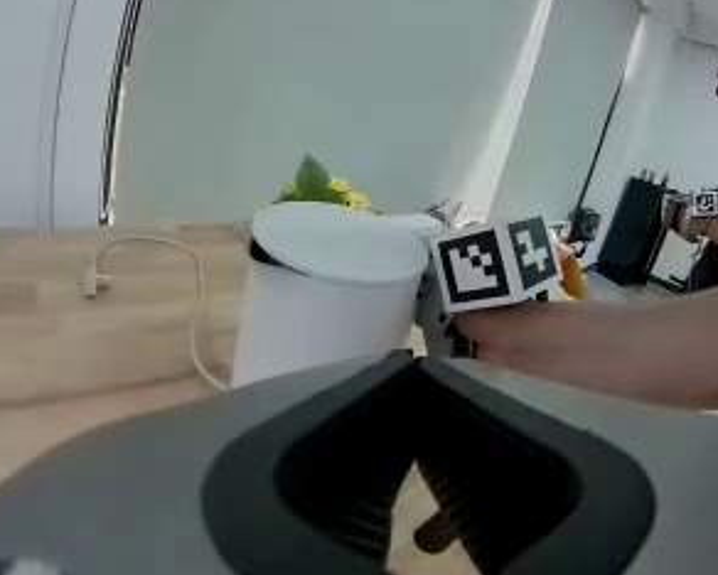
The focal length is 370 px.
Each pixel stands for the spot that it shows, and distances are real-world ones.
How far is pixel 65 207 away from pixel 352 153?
896 mm

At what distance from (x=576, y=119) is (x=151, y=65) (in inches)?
102.68

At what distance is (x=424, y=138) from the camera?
4.668ft

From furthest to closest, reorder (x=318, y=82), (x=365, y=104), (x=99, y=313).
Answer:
(x=365, y=104) → (x=318, y=82) → (x=99, y=313)

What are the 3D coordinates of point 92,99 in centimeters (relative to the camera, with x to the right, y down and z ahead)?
(-53.3, -32.4, 58.8)

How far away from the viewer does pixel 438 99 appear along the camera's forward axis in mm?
1349

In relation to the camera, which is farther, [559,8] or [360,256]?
[559,8]

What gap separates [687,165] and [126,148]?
4352 millimetres

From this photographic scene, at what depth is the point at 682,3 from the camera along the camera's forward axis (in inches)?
75.81

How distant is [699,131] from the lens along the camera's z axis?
99.78 inches

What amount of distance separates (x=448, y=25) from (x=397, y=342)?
1380 mm

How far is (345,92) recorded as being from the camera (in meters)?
1.096

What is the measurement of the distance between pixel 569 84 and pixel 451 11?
1277mm

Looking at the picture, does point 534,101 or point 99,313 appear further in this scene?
point 534,101

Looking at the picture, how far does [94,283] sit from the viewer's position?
497mm

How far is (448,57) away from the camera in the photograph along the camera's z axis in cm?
124.7

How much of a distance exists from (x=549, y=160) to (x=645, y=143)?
1818mm

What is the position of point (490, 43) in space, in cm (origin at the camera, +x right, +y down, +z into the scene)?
(57.6, -106.5, 132.2)

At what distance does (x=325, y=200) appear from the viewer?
0.665 metres

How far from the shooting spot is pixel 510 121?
5.610ft

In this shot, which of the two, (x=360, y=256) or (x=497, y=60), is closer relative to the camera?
(x=360, y=256)

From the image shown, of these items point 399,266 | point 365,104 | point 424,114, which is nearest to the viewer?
point 399,266

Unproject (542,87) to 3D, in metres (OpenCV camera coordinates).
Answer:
(1.043, -1.102, 1.721)
